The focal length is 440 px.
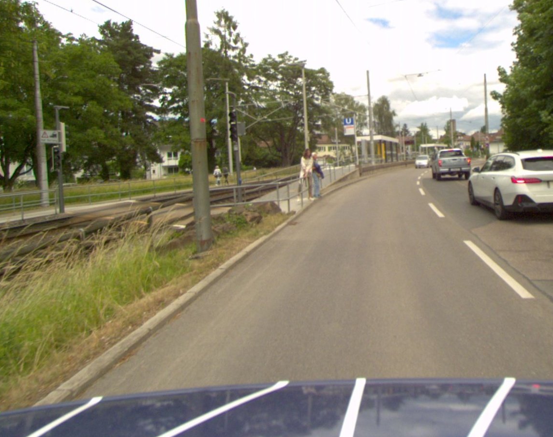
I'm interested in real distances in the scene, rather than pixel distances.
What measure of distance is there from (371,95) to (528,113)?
25.0 metres

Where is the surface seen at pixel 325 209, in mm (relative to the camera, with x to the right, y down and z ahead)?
(1676, -295, 13883)

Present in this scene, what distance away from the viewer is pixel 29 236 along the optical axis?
15.1 m

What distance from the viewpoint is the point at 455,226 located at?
9257mm

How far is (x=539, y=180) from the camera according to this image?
7.31 meters

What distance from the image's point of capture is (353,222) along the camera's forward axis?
422 inches

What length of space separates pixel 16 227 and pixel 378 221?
12603 millimetres

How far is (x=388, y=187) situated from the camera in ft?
69.6

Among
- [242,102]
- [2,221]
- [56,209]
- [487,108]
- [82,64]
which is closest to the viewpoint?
[2,221]

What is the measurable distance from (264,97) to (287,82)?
11.1ft

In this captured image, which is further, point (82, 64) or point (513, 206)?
point (82, 64)

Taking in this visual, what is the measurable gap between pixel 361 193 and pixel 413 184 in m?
4.96

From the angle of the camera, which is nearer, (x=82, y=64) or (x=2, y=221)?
(x=2, y=221)

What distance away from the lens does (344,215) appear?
40.3 ft

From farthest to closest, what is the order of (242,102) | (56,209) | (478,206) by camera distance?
(242,102) → (56,209) → (478,206)

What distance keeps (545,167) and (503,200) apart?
1.45 meters

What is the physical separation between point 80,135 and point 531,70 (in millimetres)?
29161

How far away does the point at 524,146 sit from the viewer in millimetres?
18459

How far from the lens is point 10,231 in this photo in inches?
635

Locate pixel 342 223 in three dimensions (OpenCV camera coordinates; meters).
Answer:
(1.71, 0.10, 10.82)

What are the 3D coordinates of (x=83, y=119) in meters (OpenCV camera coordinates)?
(-13.31, -7.35, 34.42)

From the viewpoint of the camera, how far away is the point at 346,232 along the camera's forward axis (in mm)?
9588

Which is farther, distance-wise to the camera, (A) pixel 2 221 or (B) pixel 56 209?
(B) pixel 56 209
